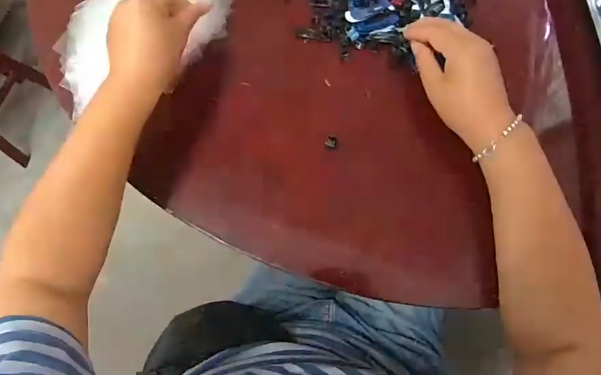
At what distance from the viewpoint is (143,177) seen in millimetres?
398

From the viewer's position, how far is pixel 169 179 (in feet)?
1.292

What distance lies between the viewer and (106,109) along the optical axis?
31.3 centimetres

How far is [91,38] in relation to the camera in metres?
0.434

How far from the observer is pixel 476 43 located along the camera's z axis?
12.92 inches

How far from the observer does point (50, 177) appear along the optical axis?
0.291 meters

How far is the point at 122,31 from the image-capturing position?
12.91 inches

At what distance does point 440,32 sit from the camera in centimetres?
34.7

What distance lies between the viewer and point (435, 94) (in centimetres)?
35.3
